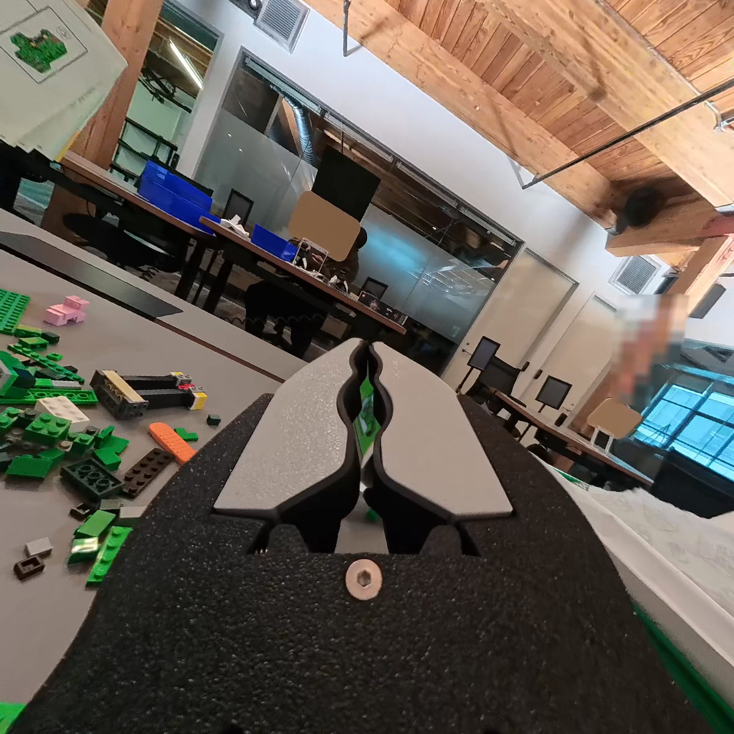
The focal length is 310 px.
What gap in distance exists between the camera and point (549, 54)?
2.275 m

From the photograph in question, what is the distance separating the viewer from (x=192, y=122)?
3.241 m

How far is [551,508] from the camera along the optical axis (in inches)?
2.53

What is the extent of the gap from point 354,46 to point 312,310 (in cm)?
329.6

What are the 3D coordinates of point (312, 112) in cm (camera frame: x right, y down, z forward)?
(-60.4, -282.1, 341.5)

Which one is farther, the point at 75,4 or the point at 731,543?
the point at 75,4

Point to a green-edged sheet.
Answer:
(367, 417)

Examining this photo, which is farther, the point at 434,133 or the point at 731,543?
the point at 434,133

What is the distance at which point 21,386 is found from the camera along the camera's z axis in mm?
215

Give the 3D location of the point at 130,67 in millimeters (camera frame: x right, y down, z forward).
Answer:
(-1598, -2027, 2081)

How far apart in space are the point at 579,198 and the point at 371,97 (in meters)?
2.663

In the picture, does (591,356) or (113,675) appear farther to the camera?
(591,356)

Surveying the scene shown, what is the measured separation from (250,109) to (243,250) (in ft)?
9.258

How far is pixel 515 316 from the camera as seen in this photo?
4.146 m

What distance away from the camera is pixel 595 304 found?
4.162 meters

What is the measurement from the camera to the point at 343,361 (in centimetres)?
10.9

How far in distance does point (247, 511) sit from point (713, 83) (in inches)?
156.57

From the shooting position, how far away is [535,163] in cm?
352.2
